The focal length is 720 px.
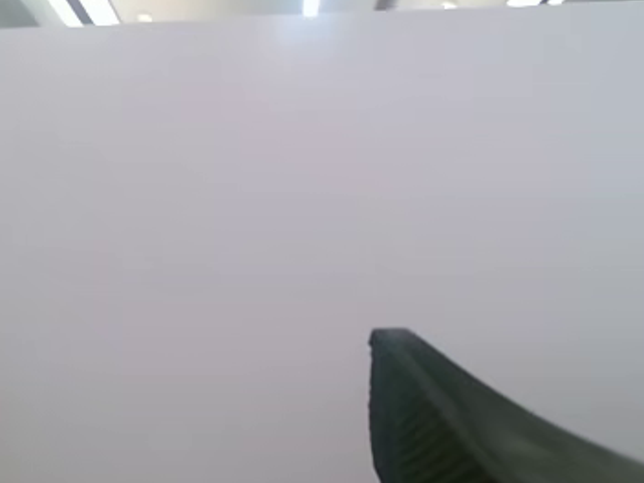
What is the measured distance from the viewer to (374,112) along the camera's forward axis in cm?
48.2

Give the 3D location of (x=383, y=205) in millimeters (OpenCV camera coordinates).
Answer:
(39, -24, 470)

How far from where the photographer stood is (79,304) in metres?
0.447

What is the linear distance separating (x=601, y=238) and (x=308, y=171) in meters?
0.193

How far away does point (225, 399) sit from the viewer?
0.443 metres

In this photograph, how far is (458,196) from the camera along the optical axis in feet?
1.554

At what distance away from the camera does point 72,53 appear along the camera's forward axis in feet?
1.585

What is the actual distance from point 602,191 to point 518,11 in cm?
13.4

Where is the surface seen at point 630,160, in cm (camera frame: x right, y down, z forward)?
(19.9, -5.4, 48.0)

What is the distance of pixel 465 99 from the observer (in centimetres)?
48.5

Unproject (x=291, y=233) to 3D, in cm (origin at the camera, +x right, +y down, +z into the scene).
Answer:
(-2.0, -0.6, 46.3)

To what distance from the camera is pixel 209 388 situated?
0.444 meters

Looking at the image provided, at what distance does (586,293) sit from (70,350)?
0.330 metres

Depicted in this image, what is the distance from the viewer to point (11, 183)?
0.459 m

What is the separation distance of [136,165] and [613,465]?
1.405ft

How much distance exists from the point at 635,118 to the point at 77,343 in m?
0.390

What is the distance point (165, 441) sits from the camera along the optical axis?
1.433 feet

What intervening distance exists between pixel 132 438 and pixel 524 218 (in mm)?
285
